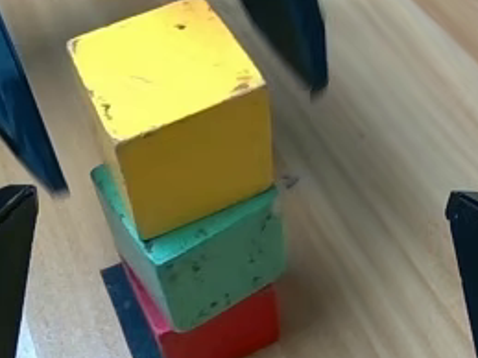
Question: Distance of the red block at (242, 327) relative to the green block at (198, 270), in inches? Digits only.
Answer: 1.6

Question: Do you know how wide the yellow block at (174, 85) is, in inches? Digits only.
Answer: 1.6

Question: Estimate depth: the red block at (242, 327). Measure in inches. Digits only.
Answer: 9.1

